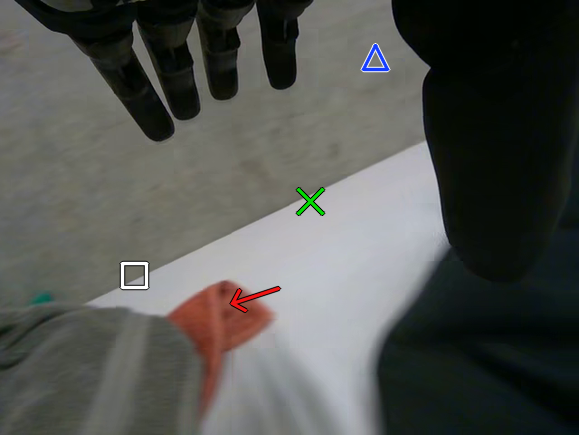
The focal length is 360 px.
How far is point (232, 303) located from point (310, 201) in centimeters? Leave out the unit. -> 33
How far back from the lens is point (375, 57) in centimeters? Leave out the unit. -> 70
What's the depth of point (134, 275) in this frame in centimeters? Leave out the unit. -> 66
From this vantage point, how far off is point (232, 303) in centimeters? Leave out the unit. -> 45
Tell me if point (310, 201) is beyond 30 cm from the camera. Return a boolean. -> True
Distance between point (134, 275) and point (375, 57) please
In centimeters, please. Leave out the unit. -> 63
